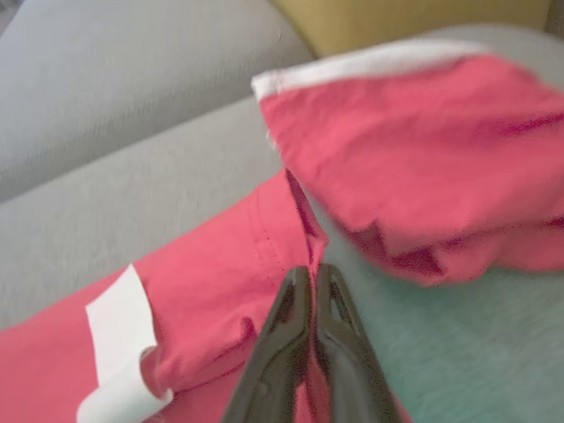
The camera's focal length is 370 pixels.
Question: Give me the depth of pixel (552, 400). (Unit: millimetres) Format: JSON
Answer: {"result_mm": 121}

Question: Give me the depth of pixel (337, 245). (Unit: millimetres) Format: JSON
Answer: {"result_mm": 185}

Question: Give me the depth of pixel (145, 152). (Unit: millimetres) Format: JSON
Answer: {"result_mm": 316}

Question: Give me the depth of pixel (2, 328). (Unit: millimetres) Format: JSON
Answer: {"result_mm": 212}

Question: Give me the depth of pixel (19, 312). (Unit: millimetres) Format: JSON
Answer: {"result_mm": 217}

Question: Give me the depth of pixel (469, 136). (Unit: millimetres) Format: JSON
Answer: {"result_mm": 180}

